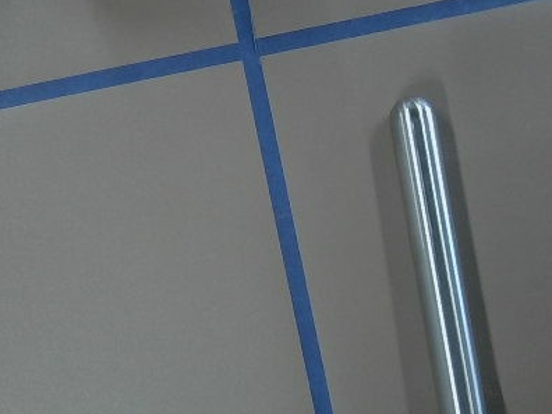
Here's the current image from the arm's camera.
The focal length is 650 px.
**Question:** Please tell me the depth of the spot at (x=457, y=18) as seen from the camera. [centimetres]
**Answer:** About 35.1 cm.

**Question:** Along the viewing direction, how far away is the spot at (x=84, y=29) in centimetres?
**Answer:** About 35.3 cm.

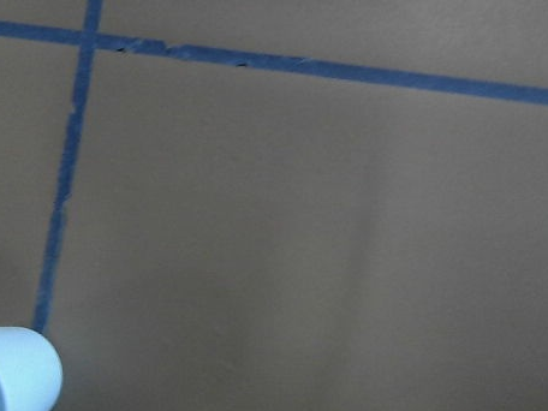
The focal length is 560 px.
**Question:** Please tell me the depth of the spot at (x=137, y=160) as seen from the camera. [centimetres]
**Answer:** About 33.3 cm.

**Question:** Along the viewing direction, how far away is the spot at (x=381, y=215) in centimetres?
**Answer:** About 32.7 cm.

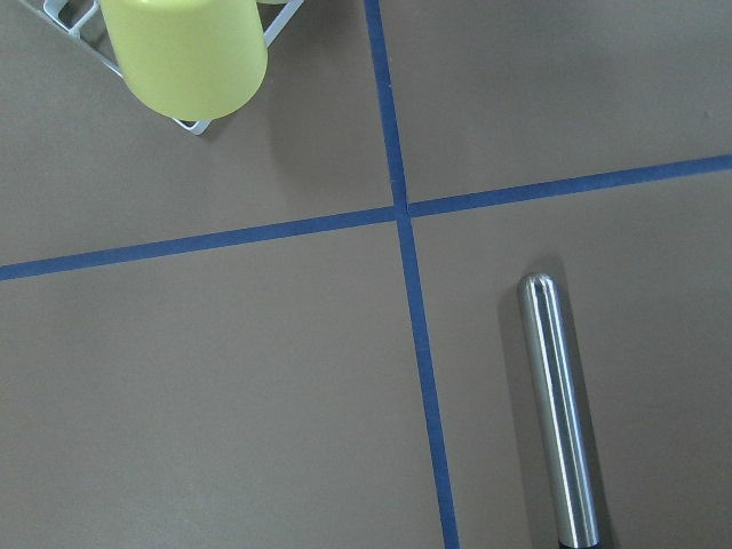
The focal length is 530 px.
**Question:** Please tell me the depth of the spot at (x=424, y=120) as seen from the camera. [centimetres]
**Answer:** About 35.2 cm.

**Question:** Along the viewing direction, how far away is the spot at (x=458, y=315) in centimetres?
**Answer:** About 35.4 cm.

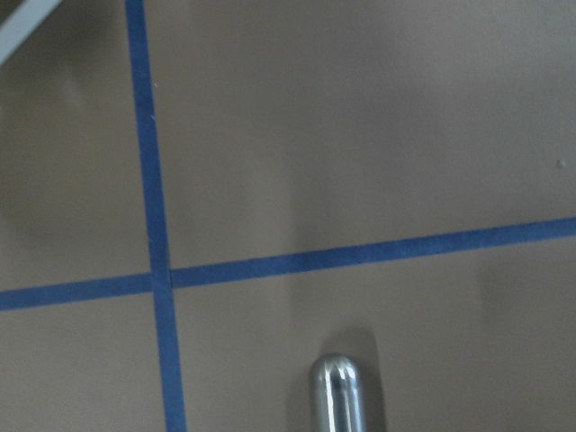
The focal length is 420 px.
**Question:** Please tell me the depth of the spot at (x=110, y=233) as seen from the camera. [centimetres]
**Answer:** About 20.8 cm.

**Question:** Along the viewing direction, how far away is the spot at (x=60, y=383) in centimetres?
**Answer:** About 20.3 cm.

